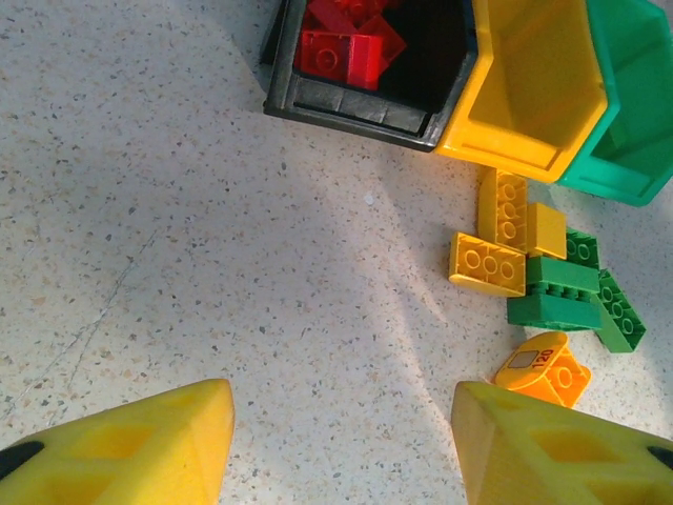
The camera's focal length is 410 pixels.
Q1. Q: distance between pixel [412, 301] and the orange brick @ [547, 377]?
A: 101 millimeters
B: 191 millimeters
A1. A: 101 millimeters

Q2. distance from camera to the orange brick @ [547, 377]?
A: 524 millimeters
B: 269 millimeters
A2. B: 269 millimeters

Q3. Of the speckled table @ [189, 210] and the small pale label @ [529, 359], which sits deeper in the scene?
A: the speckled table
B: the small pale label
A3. B: the small pale label

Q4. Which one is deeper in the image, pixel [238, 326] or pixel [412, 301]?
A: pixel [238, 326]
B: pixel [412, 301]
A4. B: pixel [412, 301]

